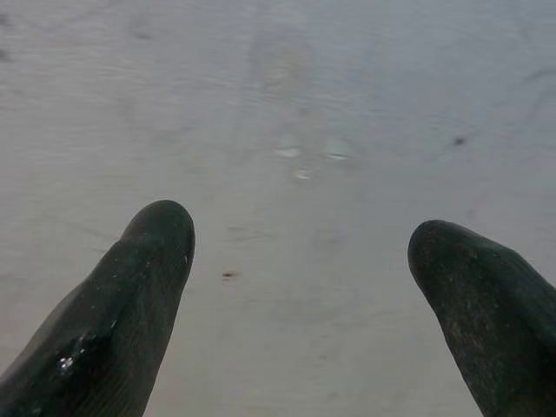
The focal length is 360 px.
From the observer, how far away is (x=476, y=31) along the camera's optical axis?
0.855 feet

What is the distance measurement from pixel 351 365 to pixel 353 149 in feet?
0.979

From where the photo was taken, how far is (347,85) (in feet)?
0.901

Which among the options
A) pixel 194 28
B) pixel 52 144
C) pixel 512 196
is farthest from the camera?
pixel 512 196

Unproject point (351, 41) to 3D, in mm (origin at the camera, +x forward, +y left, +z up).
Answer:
(259, -51, 124)

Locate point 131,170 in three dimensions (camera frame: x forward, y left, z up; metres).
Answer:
(0.298, 0.127, 0.033)

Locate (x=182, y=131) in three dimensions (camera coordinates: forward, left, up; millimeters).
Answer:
(284, 80, 63)

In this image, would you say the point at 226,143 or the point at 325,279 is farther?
the point at 325,279

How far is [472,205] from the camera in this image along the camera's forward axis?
0.340 metres

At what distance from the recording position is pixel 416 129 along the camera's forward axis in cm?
29.6

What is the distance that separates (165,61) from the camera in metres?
0.257

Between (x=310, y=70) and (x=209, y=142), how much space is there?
3.85 inches

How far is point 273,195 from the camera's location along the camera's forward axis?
319 millimetres

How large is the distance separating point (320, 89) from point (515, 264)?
0.229 m

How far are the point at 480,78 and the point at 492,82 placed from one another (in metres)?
0.011

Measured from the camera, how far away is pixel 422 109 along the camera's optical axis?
288 mm

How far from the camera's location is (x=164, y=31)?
247 millimetres

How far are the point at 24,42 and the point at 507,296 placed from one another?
0.316m

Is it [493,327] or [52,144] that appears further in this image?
[52,144]

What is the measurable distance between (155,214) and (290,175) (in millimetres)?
226

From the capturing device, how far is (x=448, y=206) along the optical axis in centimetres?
33.9

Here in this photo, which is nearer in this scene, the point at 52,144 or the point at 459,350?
the point at 459,350

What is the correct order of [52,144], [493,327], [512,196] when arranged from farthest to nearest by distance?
[512,196] → [52,144] → [493,327]
